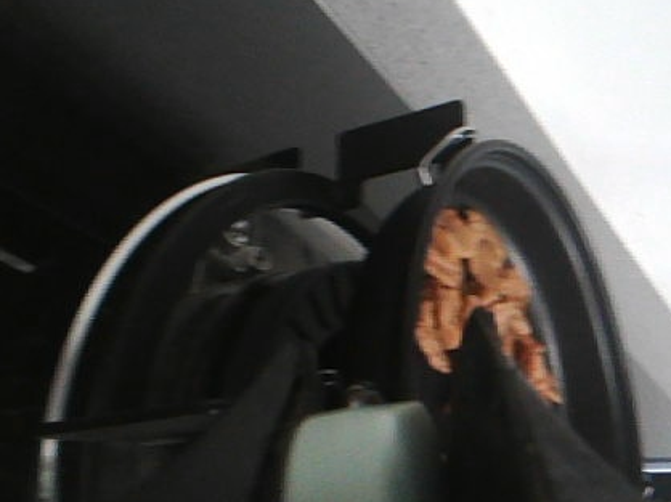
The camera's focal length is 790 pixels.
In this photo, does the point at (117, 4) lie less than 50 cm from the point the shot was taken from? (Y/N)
Y
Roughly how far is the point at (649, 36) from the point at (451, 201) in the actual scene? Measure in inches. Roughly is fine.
10 in
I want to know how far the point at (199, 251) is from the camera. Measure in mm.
222 mm
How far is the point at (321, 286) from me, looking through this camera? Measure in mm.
227 mm
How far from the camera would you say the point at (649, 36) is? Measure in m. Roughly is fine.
0.43 m
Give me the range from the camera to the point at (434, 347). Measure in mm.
211 mm
